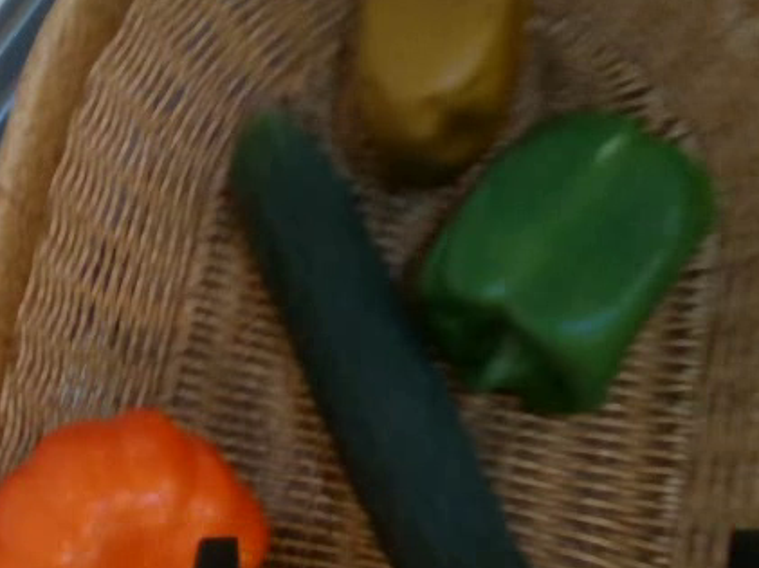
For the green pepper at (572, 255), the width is 6.0 cm.
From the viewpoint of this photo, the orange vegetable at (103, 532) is 29.4 cm away.
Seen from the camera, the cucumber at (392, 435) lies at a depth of 30.4 cm.
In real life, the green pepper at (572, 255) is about 8.9 cm long.
